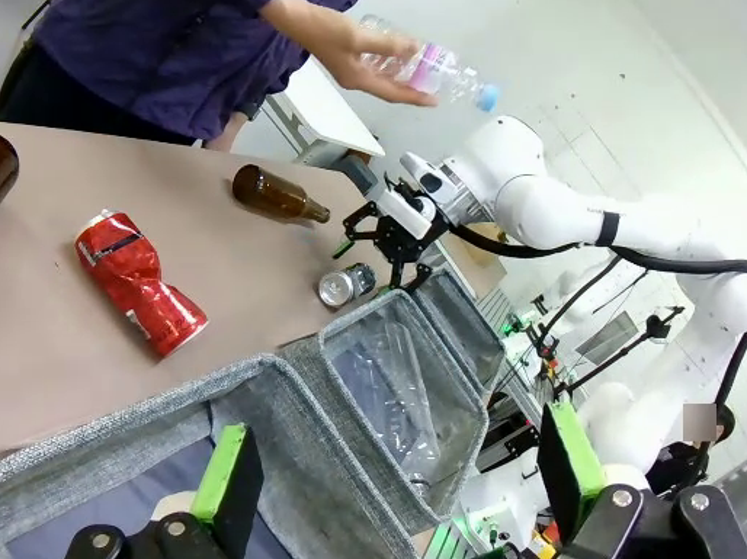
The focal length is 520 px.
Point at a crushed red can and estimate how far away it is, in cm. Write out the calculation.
Location: (116, 254)
Edges: (114, 302), (159, 265)
Span in the image = √((159 - 114)² + (302 - 265)²) = 58 px
Actual span ≈ 4.8 cm
Depth = focal length × actual span / span in the image = 520 × 4.8 / 58 = 43.0 cm
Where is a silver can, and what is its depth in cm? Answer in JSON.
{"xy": [343, 285], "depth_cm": 72.1}
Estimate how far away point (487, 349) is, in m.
1.039
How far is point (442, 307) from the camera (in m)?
1.054
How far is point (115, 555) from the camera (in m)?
0.087
